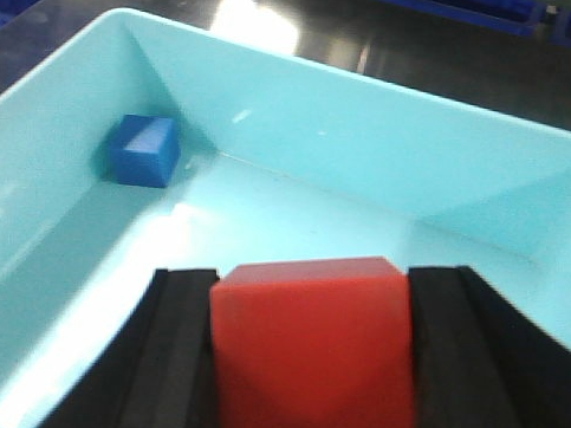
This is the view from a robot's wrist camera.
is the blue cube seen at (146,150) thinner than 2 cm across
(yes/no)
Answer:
No.
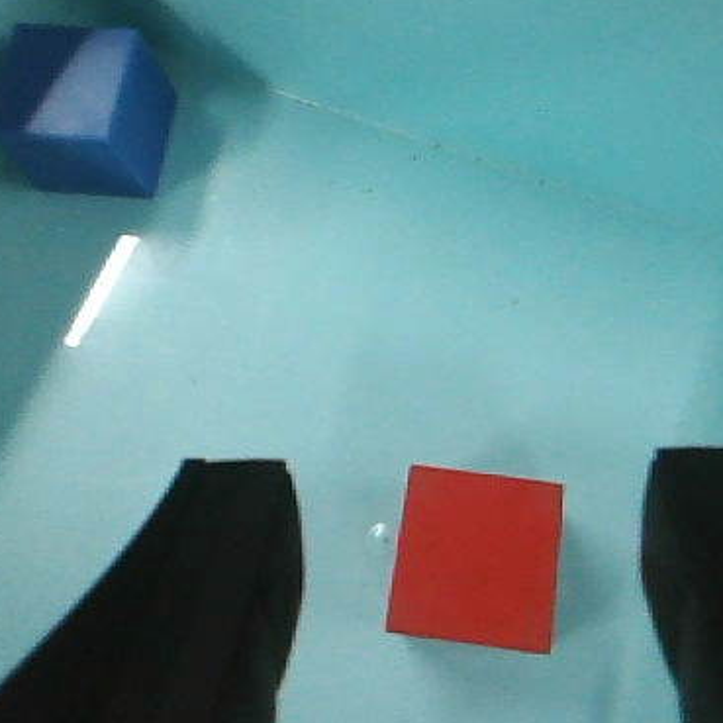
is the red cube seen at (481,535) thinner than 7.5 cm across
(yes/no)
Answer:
Yes.
